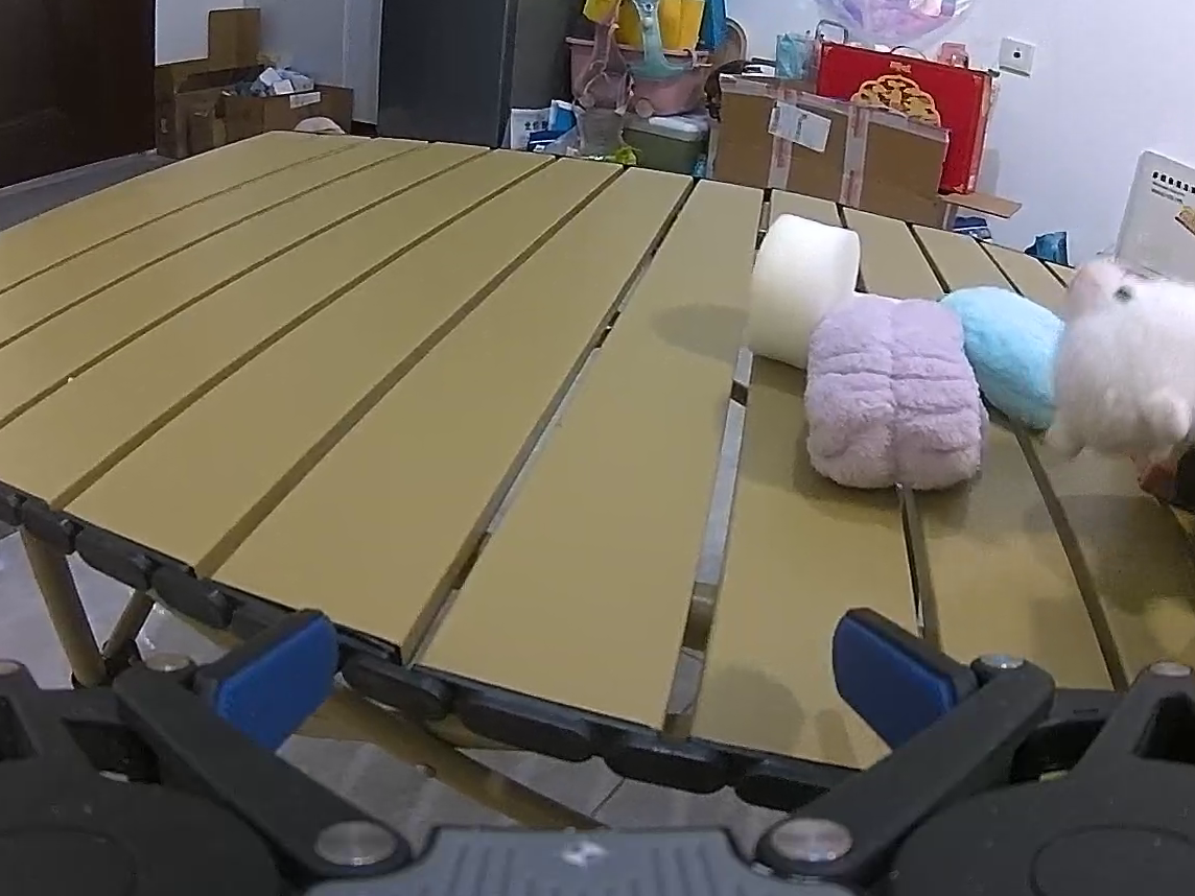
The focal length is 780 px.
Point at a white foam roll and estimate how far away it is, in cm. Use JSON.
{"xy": [803, 263], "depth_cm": 28.5}
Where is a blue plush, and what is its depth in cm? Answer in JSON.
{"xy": [1012, 334], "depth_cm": 29.0}
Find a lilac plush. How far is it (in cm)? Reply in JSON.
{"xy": [896, 409], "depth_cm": 21.7}
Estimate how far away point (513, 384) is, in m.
0.278
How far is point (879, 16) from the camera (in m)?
1.758
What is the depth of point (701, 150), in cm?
201.5
